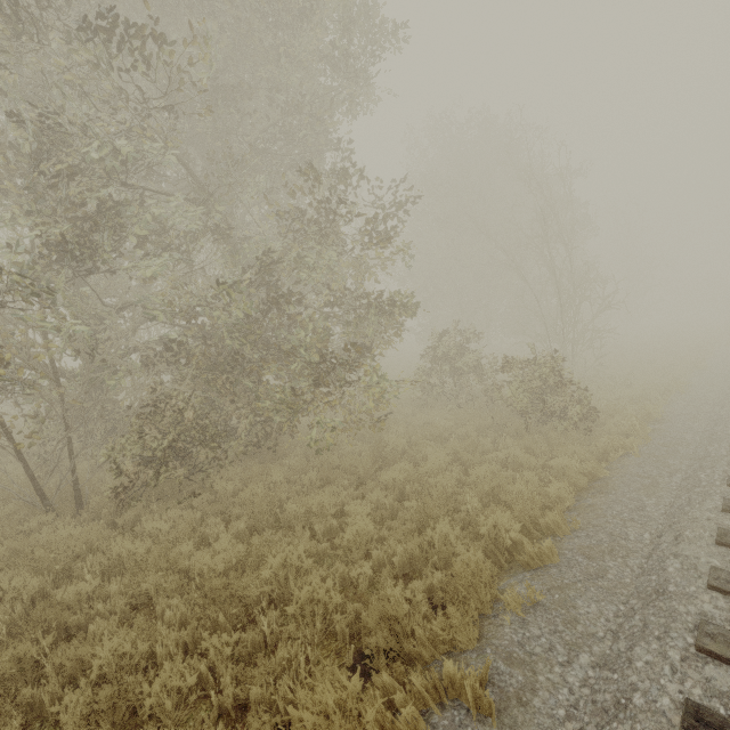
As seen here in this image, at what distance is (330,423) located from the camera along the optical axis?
7590mm

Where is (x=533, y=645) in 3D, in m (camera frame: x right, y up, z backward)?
(1.61, -2.69, -3.50)

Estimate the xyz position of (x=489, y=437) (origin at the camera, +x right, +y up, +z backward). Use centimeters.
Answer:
(352, -204, -1029)

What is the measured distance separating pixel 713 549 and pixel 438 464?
14.3 ft

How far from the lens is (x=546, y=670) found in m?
3.25

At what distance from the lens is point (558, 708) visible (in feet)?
9.64

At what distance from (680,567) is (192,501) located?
8.00 m

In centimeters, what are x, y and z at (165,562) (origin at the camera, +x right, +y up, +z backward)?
(-292, -291, -536)

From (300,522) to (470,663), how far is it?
342 centimetres

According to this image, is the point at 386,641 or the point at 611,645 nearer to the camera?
the point at 611,645

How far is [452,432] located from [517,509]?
199 inches

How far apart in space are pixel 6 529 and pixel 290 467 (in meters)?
5.18

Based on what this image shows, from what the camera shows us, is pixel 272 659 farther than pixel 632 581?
No

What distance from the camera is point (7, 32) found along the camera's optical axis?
471cm

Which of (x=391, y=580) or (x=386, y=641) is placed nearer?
(x=386, y=641)

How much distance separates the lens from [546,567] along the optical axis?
4.62 metres

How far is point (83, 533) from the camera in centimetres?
650

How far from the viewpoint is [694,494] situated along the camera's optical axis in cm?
575

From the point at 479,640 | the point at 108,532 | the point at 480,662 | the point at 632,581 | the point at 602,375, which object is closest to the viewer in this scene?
the point at 480,662

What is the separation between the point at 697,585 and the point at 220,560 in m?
5.84

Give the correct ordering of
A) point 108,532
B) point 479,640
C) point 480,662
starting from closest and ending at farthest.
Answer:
point 480,662
point 479,640
point 108,532

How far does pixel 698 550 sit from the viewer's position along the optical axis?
14.5ft

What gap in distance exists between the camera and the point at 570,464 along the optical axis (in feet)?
25.1
